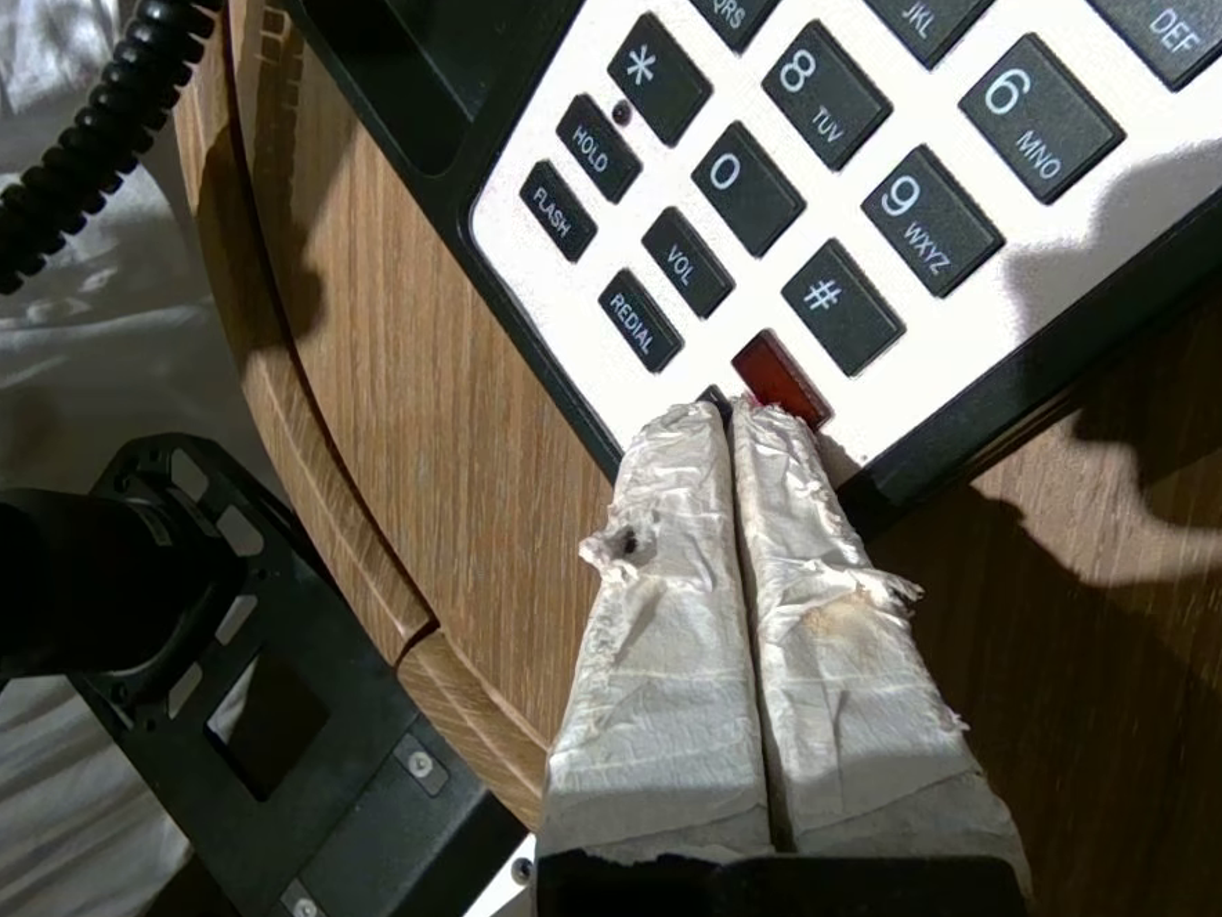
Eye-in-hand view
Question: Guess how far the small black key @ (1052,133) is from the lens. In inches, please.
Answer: 4.2 in

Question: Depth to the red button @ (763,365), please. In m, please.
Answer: 0.136 m

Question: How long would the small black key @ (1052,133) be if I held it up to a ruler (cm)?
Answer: 1.7 cm

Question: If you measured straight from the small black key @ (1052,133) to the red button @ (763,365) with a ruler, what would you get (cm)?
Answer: 4.9 cm

